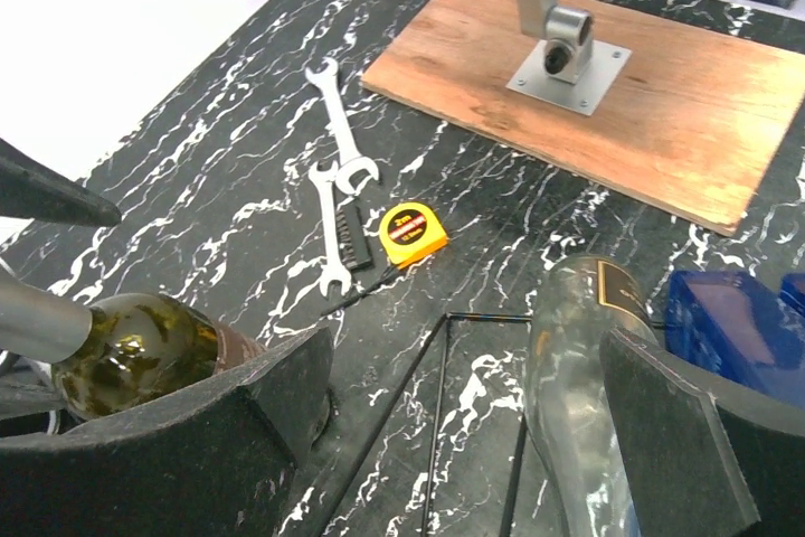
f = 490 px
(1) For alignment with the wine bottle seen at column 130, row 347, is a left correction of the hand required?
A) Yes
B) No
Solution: A)
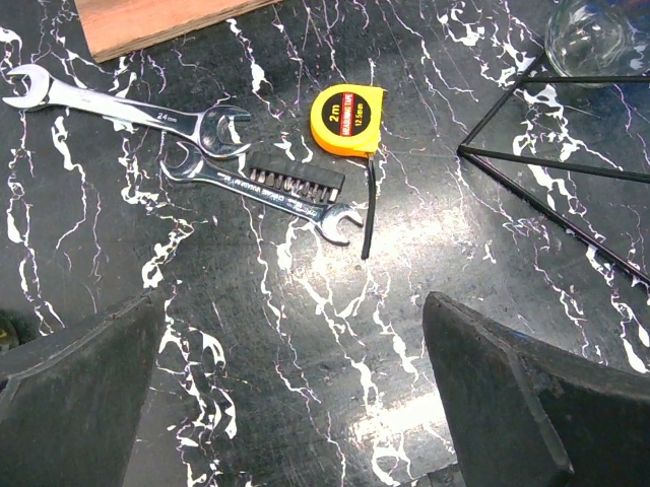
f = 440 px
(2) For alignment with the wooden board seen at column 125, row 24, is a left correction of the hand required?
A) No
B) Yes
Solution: B)
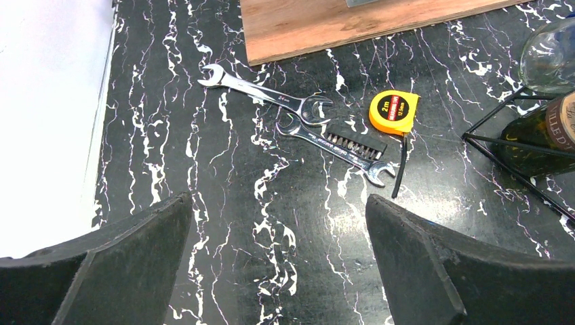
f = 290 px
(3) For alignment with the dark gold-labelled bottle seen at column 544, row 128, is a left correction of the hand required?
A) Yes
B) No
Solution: B)
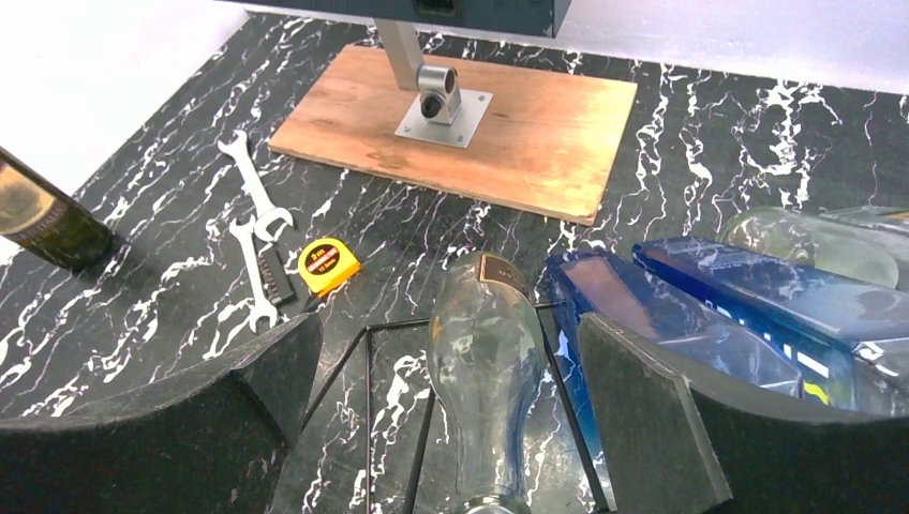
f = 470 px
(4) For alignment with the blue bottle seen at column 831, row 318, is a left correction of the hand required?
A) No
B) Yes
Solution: A)
